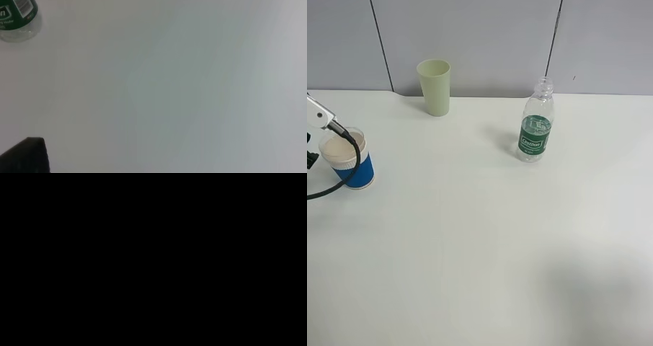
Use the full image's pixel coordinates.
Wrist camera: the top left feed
How far ahead, along the approach direction, is the bottle at 15,5 from the gripper fingers? Tell me briefly.
About 11.3 inches, forward only.

State whether the bottle at 15,5 appears left or right of the gripper. Tell me briefly.
Confirmed: left.

